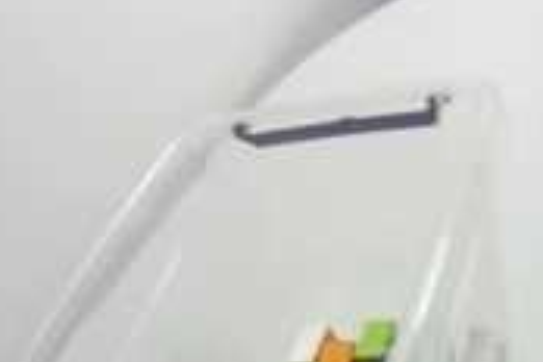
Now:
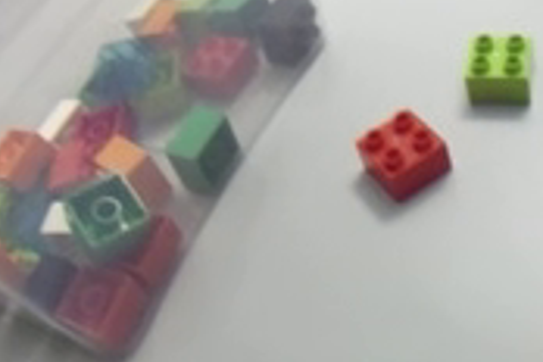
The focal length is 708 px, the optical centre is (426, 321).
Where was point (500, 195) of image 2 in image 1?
out of view
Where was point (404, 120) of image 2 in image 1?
out of view
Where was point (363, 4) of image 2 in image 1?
[535, 320]
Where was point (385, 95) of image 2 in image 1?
out of view
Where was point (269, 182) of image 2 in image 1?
out of view
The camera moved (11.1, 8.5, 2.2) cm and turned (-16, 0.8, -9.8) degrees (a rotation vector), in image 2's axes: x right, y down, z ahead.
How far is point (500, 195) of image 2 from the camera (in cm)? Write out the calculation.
Match in image 1: out of view, so can't triangulate
Estimated depth ≈ 31.7 cm
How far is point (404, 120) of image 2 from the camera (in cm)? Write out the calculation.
Match in image 1: out of view, so can't triangulate
Estimated depth ≈ 32.2 cm
